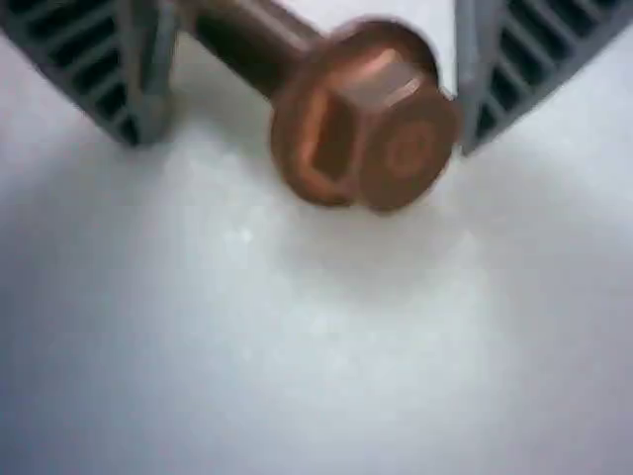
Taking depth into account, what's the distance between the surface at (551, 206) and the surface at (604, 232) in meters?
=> 0.014 m.
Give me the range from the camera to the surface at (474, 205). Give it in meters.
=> 0.106 m.
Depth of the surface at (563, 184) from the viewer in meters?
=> 0.106 m.
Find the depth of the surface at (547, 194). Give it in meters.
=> 0.106 m.
